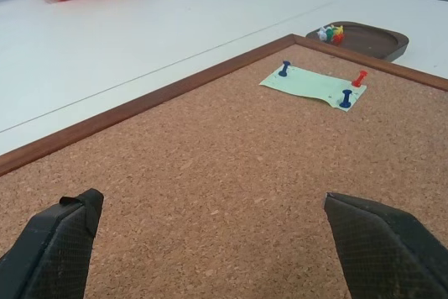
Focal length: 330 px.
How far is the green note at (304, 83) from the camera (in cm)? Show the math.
True size ~ 7.5 cm
Edge pixels: (270, 74), (358, 99)
Size in pixels = sqrt((358 - 270)**2 + (99 - 74)**2) = 91 px
Distance from the camera = focal length * true size / size in pixels = 330 * 7.5 / 91 = 27.2 cm
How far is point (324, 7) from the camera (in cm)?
48.7
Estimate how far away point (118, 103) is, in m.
0.288
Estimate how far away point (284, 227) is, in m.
0.168
